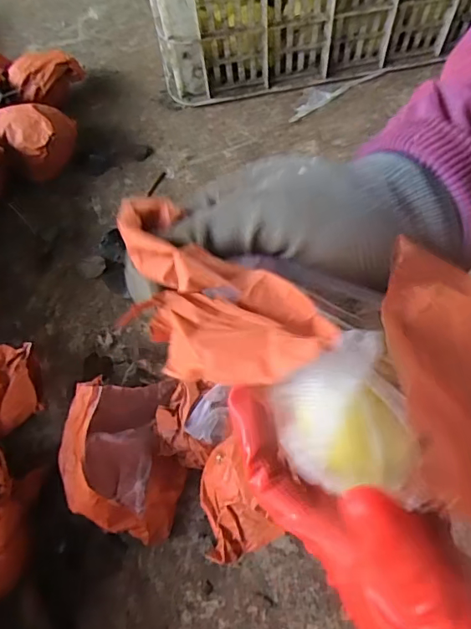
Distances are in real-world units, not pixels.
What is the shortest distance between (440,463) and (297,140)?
1.961ft

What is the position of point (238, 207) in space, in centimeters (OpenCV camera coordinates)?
(0.1, -3.9, 17.7)

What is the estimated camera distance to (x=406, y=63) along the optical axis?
69.6 centimetres

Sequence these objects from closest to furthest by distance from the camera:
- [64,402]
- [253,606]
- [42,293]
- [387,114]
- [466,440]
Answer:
[466,440], [253,606], [64,402], [42,293], [387,114]

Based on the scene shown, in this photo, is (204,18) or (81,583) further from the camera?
(204,18)

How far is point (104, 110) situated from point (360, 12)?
14.33 inches

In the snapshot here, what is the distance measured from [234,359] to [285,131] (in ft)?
1.91

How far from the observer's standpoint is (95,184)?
63.9cm

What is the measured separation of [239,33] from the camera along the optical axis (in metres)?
0.60

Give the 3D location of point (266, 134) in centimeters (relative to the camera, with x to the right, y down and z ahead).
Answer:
(4.2, -24.7, 66.1)

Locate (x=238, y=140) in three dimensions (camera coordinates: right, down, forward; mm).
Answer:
(5, -238, 662)

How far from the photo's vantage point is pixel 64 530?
467mm

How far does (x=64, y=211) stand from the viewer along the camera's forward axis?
622 millimetres

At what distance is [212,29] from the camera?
1.950 ft

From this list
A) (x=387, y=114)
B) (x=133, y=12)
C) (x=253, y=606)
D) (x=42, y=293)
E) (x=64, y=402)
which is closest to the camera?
(x=253, y=606)

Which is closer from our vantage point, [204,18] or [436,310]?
[436,310]

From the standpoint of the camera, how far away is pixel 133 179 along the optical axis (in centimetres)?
64.3

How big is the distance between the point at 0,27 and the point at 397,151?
31.29 inches

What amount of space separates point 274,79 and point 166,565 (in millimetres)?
620

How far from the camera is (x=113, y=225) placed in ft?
2.02

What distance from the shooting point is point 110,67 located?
2.364ft

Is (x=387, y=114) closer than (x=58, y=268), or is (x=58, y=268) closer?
(x=58, y=268)

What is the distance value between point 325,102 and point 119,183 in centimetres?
31.1
